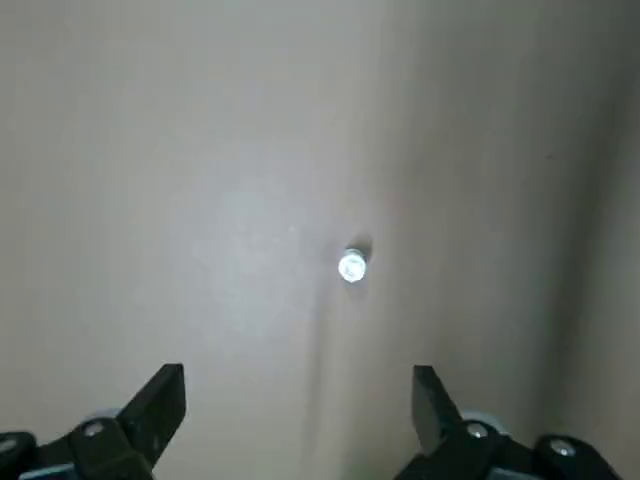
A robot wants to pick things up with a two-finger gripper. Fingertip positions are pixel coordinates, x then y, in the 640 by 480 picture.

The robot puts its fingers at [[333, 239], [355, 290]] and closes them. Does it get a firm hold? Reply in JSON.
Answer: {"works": true}

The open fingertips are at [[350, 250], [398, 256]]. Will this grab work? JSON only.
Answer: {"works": false, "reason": "finger_hits_object"}

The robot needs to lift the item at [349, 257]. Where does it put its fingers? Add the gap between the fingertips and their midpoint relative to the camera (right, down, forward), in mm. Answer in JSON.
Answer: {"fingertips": [[333, 265], [372, 261]], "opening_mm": 52, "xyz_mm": [41, 24, 519]}

